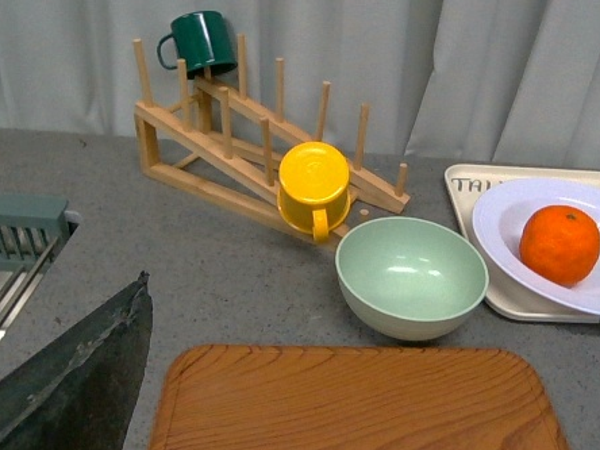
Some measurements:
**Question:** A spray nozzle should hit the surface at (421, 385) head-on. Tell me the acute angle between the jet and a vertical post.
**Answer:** 2°

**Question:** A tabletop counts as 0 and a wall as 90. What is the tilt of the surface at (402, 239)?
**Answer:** 63°

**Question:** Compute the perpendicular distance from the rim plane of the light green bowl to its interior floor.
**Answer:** 2 in

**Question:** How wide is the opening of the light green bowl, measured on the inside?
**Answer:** 5 in

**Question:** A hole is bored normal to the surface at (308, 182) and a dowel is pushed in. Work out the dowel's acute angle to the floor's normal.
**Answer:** 40°

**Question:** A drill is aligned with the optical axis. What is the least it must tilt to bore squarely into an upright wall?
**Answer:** 37°

